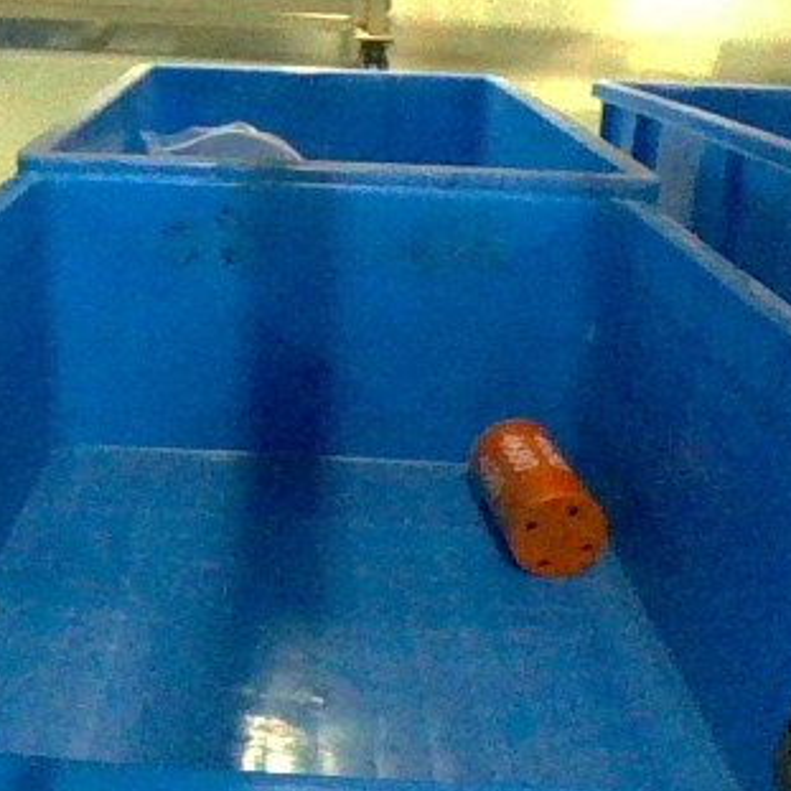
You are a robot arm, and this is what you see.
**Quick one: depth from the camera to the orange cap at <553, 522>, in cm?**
roughly 46.1 centimetres

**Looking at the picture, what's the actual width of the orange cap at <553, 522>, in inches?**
roughly 1.7 inches

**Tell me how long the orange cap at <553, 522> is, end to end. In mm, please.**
roughly 81 millimetres

